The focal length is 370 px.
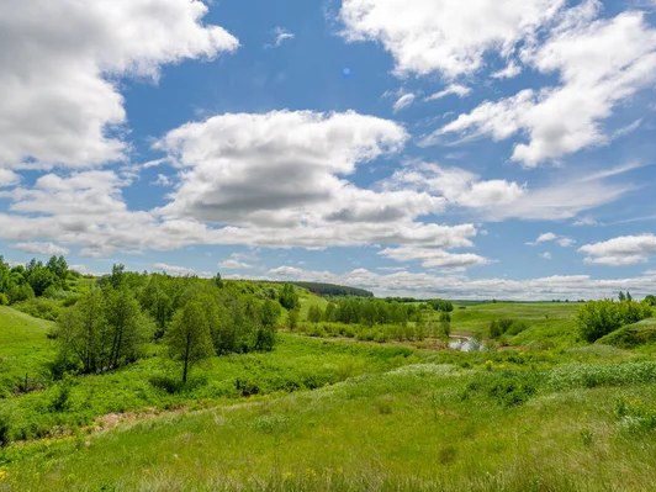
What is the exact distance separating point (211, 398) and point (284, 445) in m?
25.0

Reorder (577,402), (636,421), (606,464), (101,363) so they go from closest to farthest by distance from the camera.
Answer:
(606,464)
(636,421)
(577,402)
(101,363)

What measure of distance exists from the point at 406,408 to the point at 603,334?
52.0 meters

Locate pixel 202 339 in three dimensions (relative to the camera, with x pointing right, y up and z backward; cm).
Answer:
(-1462, -1095, -4316)

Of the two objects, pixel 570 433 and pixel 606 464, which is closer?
pixel 606 464

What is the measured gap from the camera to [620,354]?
111 feet

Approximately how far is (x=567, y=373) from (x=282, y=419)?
1638cm

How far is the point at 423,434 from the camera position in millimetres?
15524

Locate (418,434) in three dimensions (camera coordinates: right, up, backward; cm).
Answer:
(375, -788, -1564)

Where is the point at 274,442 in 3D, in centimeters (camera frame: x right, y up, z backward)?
(-249, -903, -1711)

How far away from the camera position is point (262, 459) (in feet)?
46.8

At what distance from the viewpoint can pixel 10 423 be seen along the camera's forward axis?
919 inches

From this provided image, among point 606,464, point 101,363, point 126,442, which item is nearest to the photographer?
point 606,464

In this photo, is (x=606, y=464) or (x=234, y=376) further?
(x=234, y=376)

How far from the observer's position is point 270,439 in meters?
17.7

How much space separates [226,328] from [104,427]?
127 feet

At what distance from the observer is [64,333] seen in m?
42.8

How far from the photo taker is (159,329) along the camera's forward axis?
74.8m

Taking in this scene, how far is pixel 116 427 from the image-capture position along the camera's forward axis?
24446 millimetres

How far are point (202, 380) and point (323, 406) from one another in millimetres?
24959

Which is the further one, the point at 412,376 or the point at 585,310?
the point at 585,310

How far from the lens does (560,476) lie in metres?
5.05

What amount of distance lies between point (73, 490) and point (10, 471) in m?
13.6
